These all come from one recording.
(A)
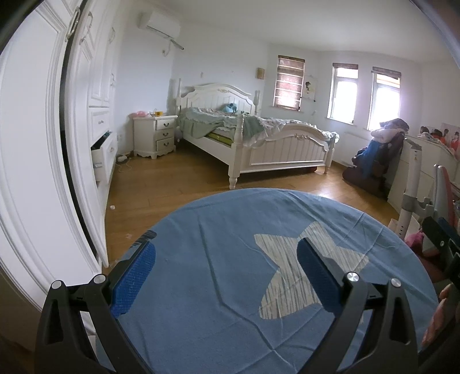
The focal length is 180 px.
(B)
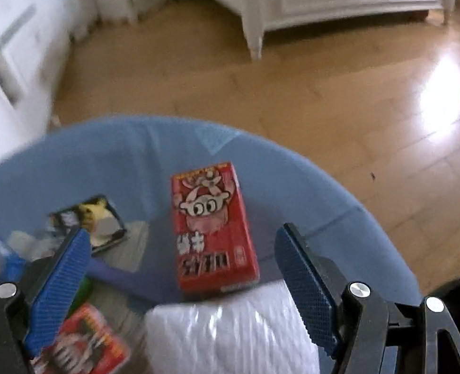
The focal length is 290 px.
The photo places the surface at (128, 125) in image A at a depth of 2.1 meters.
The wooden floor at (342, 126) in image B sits 1.1 meters from the camera.
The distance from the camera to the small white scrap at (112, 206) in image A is 1.2 meters.
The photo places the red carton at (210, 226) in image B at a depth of 0.2 meters.
